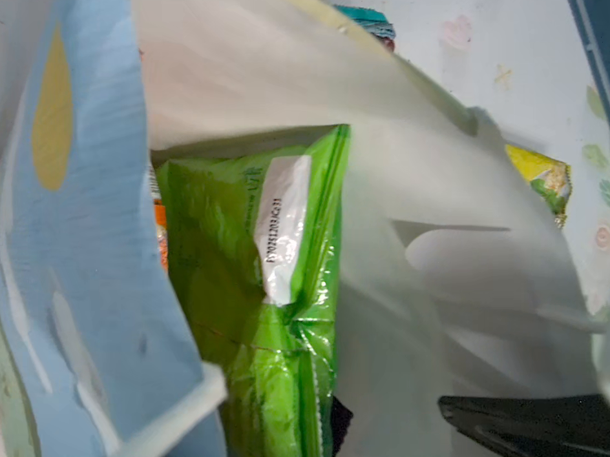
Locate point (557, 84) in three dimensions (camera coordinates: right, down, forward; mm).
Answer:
(255, -145, 543)

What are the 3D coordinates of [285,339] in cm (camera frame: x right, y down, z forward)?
(-0.9, 3.8, 16.4)

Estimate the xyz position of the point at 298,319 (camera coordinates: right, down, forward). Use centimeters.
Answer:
(-0.4, 3.1, 16.5)

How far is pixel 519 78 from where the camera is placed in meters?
0.515

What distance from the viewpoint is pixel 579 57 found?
1.831 ft

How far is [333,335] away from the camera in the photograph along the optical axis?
0.571 feet

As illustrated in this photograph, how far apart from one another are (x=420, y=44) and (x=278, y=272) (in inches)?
14.22

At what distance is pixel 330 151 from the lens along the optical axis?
0.168 meters

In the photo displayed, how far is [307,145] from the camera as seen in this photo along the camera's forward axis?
0.168m

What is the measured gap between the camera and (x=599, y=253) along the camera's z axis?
0.583m

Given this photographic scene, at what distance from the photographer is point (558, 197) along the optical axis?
497 mm

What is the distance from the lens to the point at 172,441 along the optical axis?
7.6 cm

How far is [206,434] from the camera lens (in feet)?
0.258
